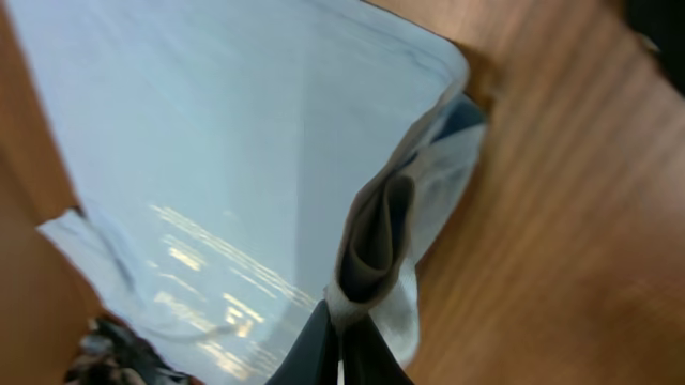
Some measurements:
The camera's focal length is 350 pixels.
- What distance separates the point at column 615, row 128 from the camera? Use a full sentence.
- In this image, the depth of the point at column 615, row 128 is roughly 148 millimetres.
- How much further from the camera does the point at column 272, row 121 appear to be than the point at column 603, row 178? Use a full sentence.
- The range offset of the point at column 272, row 121 beyond the point at column 603, row 178 is 70 millimetres.
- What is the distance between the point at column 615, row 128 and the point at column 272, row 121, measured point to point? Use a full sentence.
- Measured in 3D, the distance from the point at column 615, row 128 to the point at column 272, row 121 is 184 millimetres.
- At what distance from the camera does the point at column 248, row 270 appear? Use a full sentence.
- From where the picture was taken, the point at column 248, row 270 is about 345 millimetres away.
